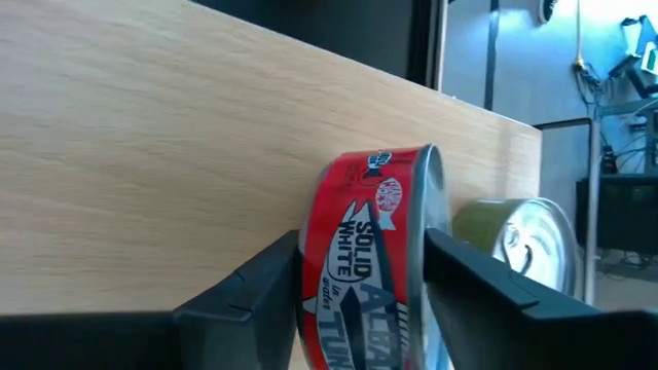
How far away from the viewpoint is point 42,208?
9.8 centimetres

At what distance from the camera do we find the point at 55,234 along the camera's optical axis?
0.100m

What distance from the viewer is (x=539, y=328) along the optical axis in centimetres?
5.3

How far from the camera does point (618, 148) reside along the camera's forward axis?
2.504 metres

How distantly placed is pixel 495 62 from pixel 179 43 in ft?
6.822

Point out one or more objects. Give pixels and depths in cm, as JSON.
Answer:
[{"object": "gold-sided can", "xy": [514, 242], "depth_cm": 16.9}, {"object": "red-labelled albacore tin", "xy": [372, 257], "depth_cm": 7.9}]

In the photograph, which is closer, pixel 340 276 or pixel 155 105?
pixel 340 276

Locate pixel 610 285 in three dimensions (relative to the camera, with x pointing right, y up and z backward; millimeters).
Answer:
(2132, -772, -2547)

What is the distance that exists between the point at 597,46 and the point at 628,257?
1522 mm

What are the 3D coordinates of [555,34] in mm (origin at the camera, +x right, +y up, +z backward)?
(1463, 997, -2177)

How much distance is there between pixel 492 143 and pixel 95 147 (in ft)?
0.674

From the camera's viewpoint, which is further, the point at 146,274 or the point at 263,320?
the point at 146,274

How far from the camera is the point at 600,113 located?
2.478m

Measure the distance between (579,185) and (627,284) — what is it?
0.992 m

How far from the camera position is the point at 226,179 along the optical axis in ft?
0.413

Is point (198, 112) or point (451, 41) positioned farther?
point (451, 41)

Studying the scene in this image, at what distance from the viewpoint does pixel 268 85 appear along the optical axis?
134 millimetres

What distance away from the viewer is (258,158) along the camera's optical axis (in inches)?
5.21
